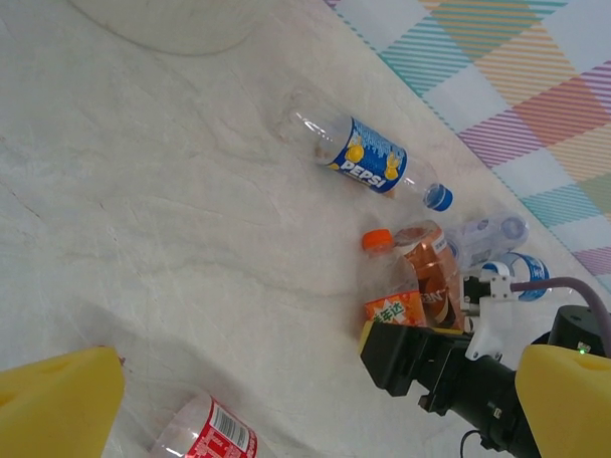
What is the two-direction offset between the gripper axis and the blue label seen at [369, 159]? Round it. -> right by 5cm, down by 5cm
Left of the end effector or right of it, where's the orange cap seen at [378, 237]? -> right
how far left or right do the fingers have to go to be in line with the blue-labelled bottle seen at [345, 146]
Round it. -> right by 3cm
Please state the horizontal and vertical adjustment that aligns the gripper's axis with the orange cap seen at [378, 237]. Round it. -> right by 7cm, down by 13cm
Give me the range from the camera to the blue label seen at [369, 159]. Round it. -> 40cm
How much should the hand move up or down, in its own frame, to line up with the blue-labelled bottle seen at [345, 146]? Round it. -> down by 3cm
